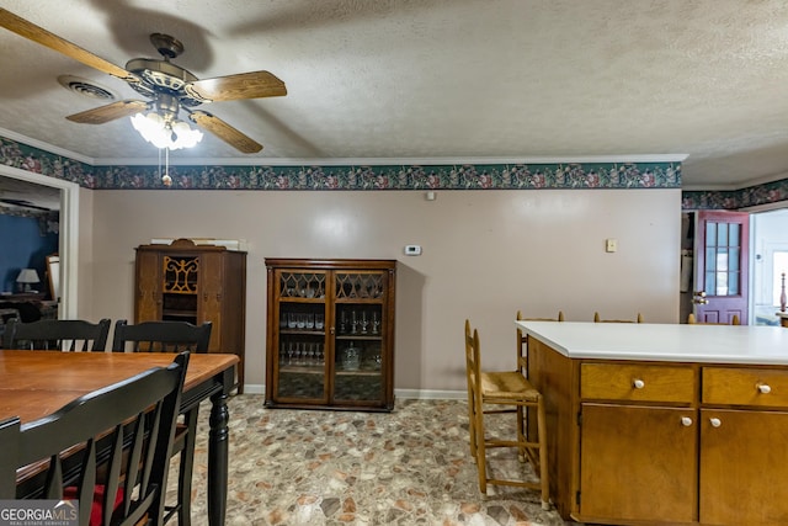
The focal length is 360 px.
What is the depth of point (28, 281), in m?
4.336
